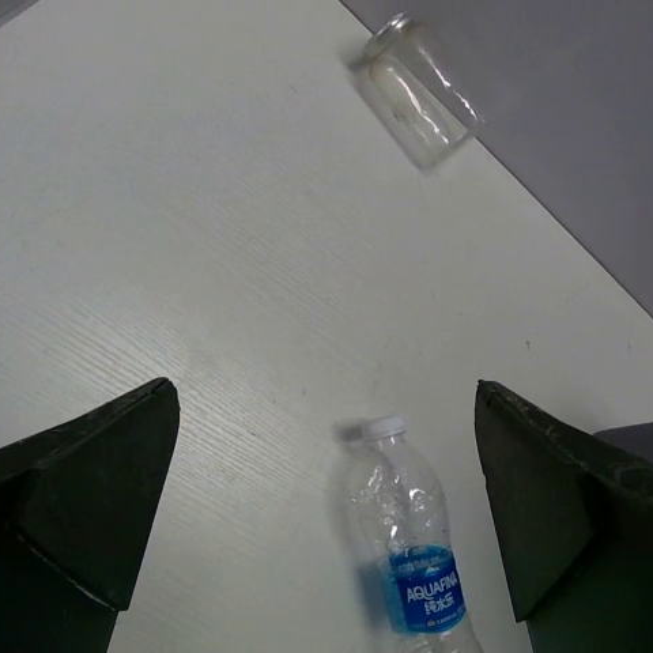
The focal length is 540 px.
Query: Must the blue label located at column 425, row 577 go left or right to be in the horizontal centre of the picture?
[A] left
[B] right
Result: [A] left
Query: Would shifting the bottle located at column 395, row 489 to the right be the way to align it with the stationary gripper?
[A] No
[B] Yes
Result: [A] No
